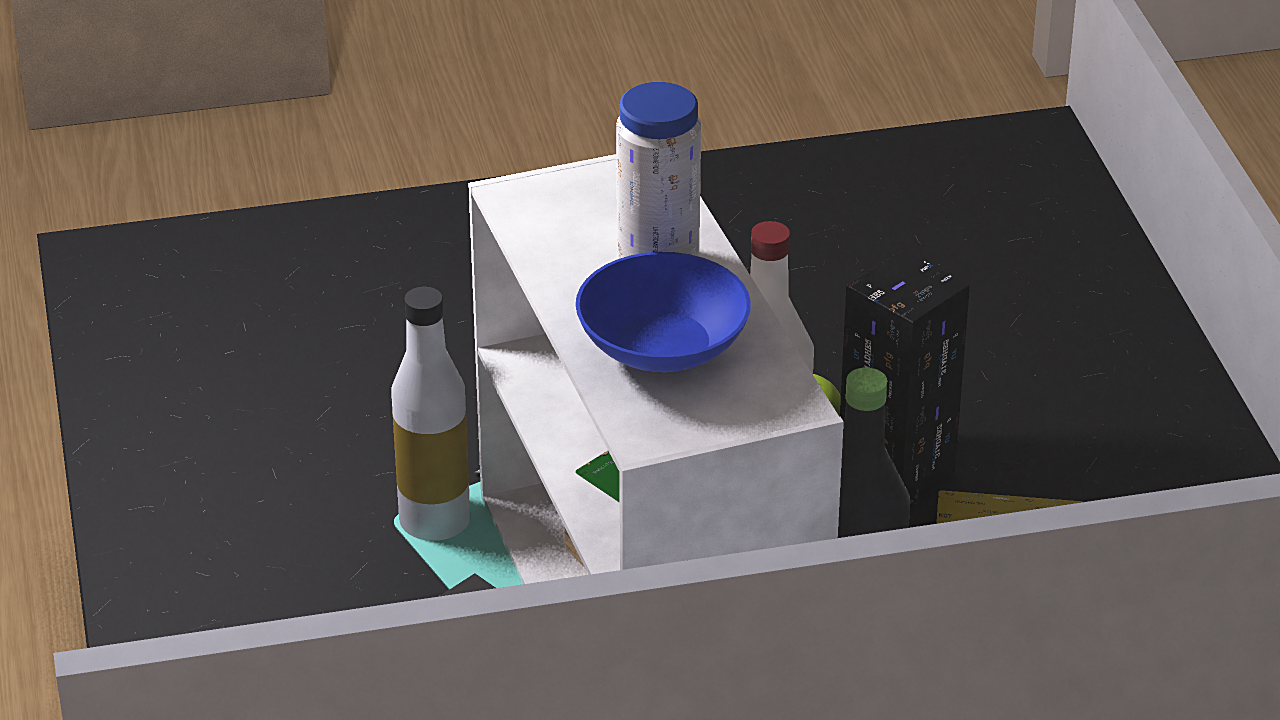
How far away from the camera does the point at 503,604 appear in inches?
72.70

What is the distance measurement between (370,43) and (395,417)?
1864 mm

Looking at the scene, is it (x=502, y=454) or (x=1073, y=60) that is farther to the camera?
(x=1073, y=60)

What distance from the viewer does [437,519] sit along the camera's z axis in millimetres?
2649

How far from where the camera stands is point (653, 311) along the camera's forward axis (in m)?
2.368

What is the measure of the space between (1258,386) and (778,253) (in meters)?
0.526

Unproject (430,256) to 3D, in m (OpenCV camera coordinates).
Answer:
(-0.196, -0.097, 2.983)

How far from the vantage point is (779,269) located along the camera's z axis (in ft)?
8.208

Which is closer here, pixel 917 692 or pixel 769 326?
pixel 917 692

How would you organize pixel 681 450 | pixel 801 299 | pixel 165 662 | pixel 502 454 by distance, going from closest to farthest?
pixel 165 662, pixel 681 450, pixel 502 454, pixel 801 299

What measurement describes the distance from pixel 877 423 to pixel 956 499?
330 millimetres

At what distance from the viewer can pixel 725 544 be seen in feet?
7.565

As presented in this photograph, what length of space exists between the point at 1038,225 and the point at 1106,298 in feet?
0.413

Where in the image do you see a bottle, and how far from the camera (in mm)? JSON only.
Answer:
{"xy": [430, 426], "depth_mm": 2587}

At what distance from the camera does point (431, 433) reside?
259.2 centimetres

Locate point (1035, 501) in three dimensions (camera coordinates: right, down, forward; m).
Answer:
(0.331, 0.118, 2.666)

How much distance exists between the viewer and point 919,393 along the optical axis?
2629 millimetres

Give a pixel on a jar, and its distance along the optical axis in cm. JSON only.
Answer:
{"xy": [658, 170], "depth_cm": 232.6}

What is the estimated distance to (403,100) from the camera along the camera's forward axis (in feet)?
14.049
